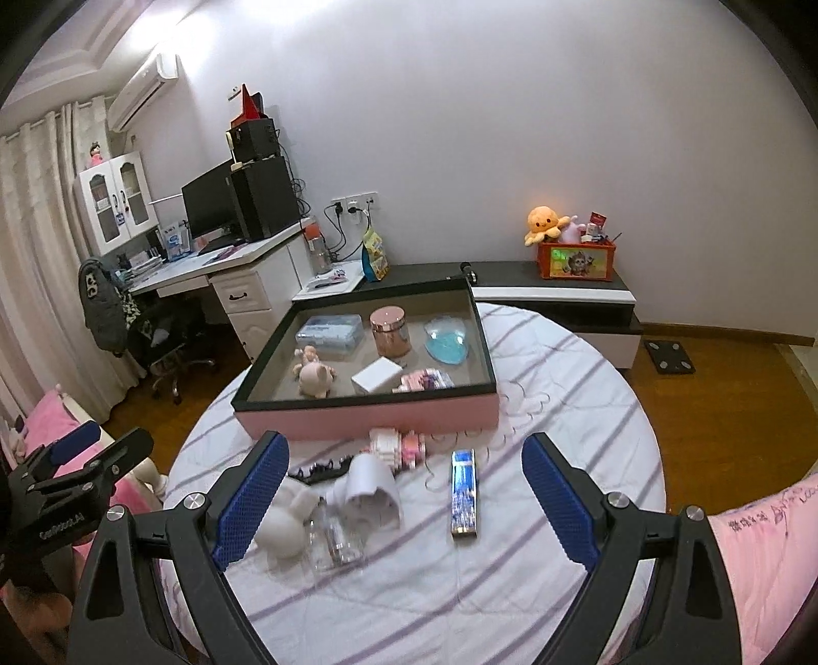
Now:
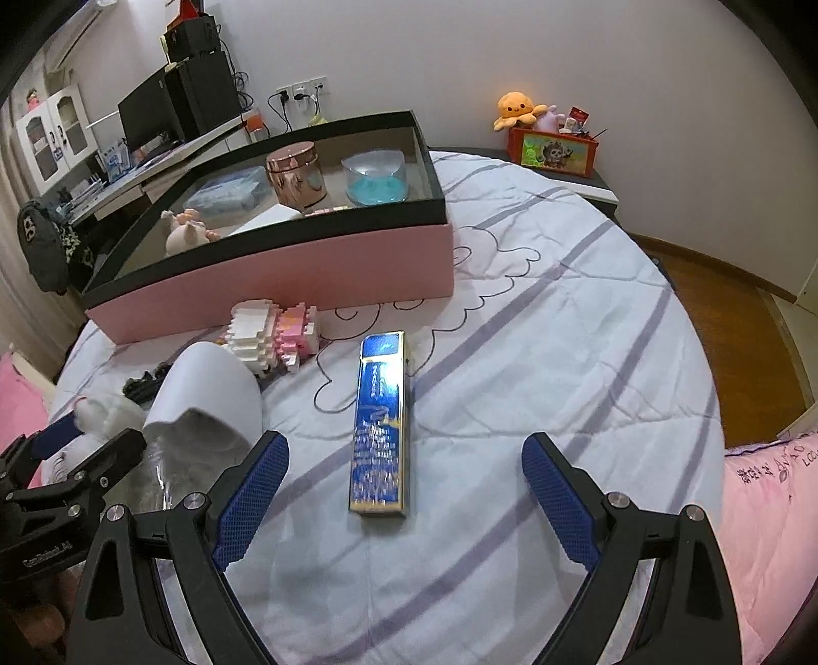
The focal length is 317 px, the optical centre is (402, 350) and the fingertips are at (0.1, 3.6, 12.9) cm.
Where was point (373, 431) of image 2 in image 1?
[462, 497]
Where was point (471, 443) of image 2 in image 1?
[506, 503]
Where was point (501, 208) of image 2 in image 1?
[528, 363]
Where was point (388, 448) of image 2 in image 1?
[469, 505]
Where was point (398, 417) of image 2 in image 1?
[473, 491]
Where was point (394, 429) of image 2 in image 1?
[471, 496]
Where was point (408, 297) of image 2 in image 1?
[472, 429]
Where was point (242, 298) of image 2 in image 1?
[374, 426]
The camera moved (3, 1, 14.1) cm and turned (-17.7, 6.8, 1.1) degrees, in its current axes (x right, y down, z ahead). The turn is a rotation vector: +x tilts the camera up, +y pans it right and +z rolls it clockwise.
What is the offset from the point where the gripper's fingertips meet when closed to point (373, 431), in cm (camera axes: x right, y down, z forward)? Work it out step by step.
In image 1: (462, 497)
Lens distortion: too large to triangulate
Depth by eye ≈ 11.6 cm
Right of the camera = (x − centre x) × depth / focal length = (373 − 402) × 11.6 / 317 = -1.1 cm
Down from the camera = (y − centre y) × depth / focal length = (431 − 350) × 11.6 / 317 = 3.0 cm
From the fingertips = (right, down, depth) − fingertips = (-1.1, 3.0, 11.6) − (0.1, 3.6, 12.9) = (-1.2, -0.6, -1.3) cm
Between the fingers? yes
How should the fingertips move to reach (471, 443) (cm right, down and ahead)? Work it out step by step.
In image 1: (506, 503)
Lens distortion: too large to triangulate
Depth by eye ≈ 12.1 cm
Right of the camera ≈ 2.7 cm
Down from the camera ≈ 3.7 cm
From the fingertips = (right, down, depth) − fingertips = (2.7, 3.7, 12.1) − (0.1, 3.6, 12.9) = (2.6, 0.1, -0.8) cm
Between the fingers? maybe
